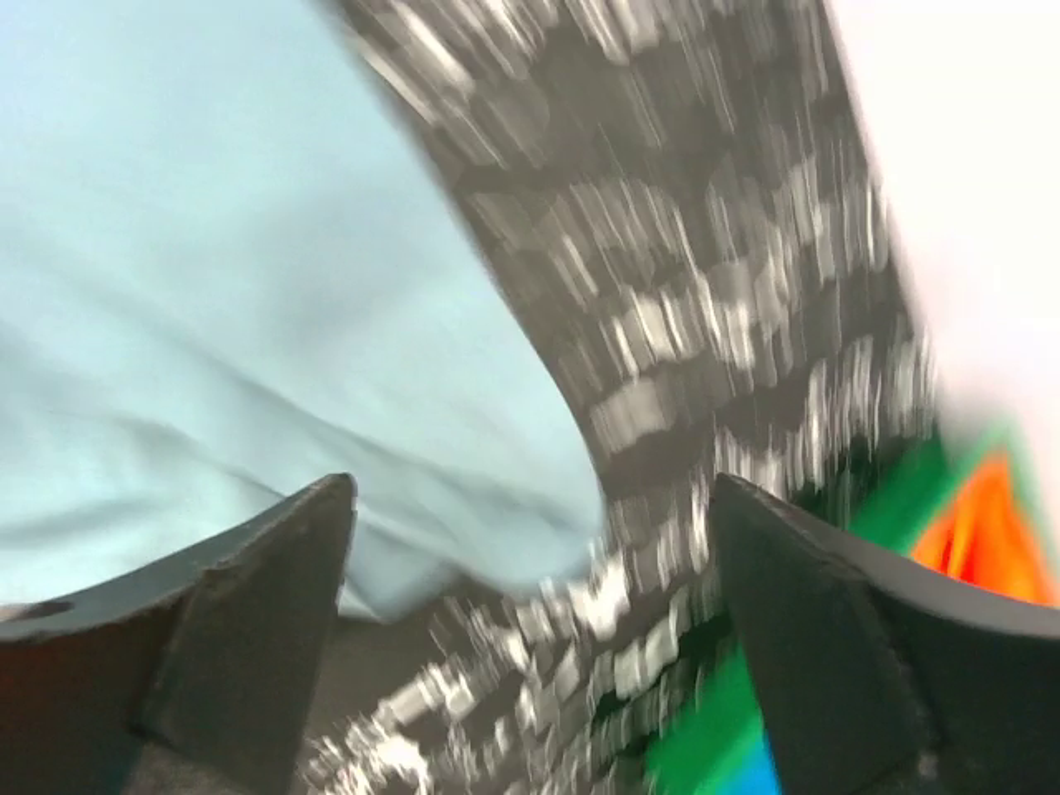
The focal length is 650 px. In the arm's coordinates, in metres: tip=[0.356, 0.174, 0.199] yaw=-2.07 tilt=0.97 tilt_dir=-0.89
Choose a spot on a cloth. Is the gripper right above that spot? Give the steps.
Cloth: at (252, 307)
Going straight down, the gripper lands at: (348, 447)
Offset right in the picture ~ -0.042 m
Offset up in the picture ~ 0.065 m
Picture right, in the arm's axes = (cos(yaw), sin(yaw)) = (cos(-2.07), sin(-2.07)) = (-0.479, -0.878)
Picture up, in the arm's axes = (-sin(yaw), cos(yaw)) = (0.878, -0.479)
Move = offset right * picture right + offset up * picture up = -0.042 * (-0.479, -0.878) + 0.065 * (0.878, -0.479) = (0.077, 0.006) m
Goal = tip + move = (0.356, 0.174) + (0.077, 0.006) = (0.433, 0.180) m
Length of the move = sqrt(0.077**2 + 0.006**2) = 0.077 m
Lined up (within 0.02 m)? 0.077 >= 0.02, so no
